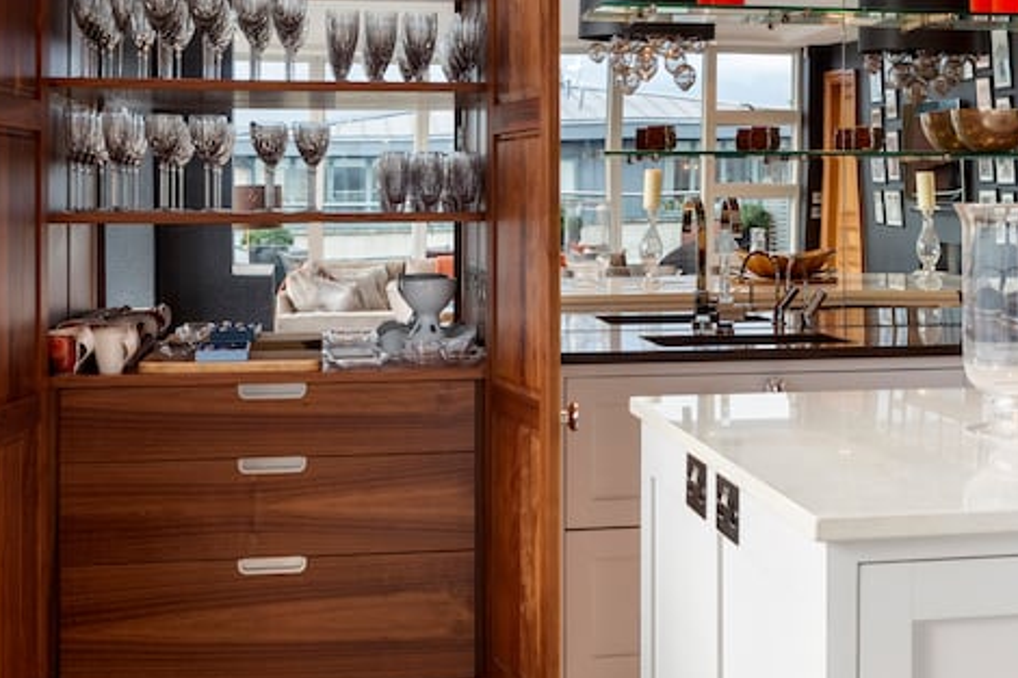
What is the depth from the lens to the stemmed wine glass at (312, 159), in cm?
397.7
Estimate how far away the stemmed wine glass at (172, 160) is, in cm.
394.3
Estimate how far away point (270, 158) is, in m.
3.94
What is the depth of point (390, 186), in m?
3.98
